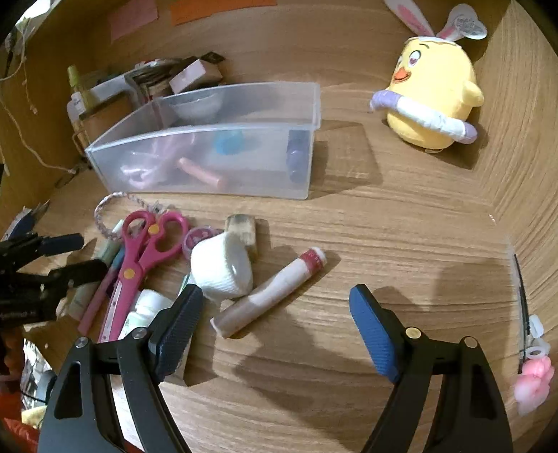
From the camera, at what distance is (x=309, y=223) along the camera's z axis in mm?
181

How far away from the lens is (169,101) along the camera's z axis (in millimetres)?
278

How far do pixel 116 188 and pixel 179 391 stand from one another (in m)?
0.249

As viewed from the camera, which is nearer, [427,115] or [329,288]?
[329,288]

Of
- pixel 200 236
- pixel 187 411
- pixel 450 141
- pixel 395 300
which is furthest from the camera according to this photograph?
pixel 450 141

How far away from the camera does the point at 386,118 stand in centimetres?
33.6

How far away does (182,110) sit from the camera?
29.2 cm

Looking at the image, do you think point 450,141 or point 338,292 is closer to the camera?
point 338,292

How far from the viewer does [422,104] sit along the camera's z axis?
188 mm

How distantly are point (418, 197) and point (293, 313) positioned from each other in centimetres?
17.4

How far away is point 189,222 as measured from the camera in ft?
0.626

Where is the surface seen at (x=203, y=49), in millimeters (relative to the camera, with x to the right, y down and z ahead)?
(-143, -341, 306)

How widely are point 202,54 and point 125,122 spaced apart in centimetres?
22.0

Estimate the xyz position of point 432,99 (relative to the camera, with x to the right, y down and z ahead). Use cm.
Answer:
(18.2, -15.1, 18.3)

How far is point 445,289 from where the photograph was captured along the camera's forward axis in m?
0.129

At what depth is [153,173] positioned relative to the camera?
0.661 feet

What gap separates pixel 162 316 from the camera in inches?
3.12

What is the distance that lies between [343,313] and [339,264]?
1.46 inches

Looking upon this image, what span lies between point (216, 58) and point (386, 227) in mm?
396

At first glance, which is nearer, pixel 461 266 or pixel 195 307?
pixel 195 307

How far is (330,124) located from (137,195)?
0.963 ft

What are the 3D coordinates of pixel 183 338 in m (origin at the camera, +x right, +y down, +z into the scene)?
(-0.040, 0.047, 0.079)

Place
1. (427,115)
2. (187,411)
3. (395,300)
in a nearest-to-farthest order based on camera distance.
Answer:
1. (187,411)
2. (395,300)
3. (427,115)
